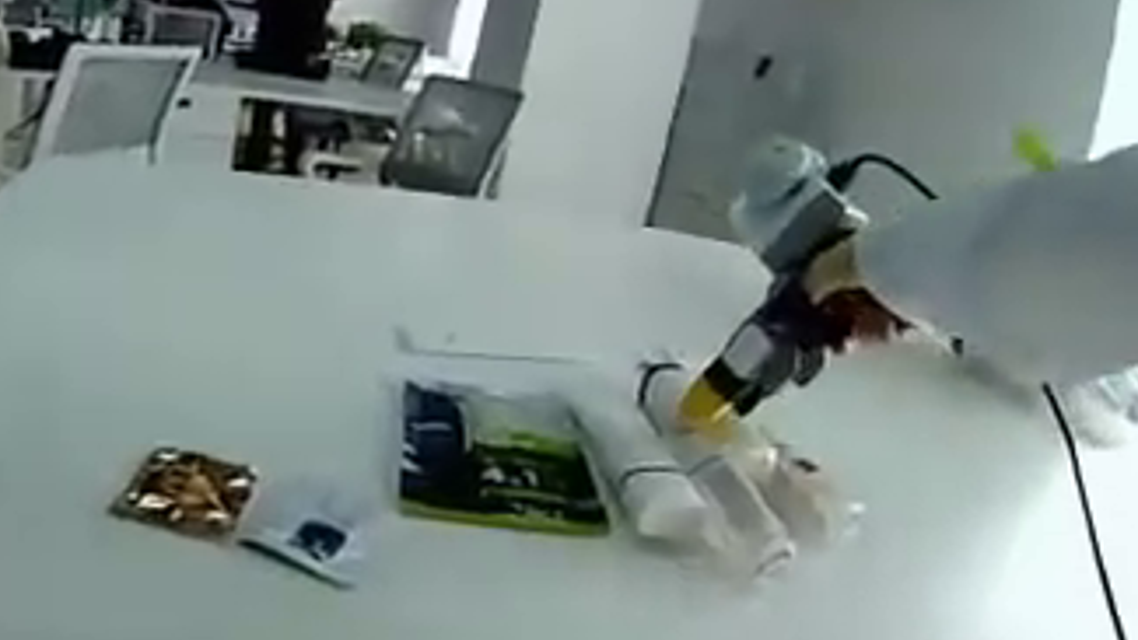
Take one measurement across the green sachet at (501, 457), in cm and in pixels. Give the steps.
Physical span ≈ 12.0 cm
Edges: (401, 447), (593, 467)
Span in pixels = √((593 - 401)² + (467 - 447)²) = 193 px
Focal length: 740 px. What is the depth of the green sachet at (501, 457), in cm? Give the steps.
Distance from the camera = focal length × physical span / span in pixels = 740 × 12.0 / 193 = 46.0 cm
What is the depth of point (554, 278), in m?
0.846
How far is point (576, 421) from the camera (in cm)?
51.1
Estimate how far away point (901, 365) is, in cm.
83.9
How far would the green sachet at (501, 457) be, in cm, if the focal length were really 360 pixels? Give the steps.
Distance from the camera = focal length × physical span / span in pixels = 360 × 12.0 / 193 = 22.4 cm
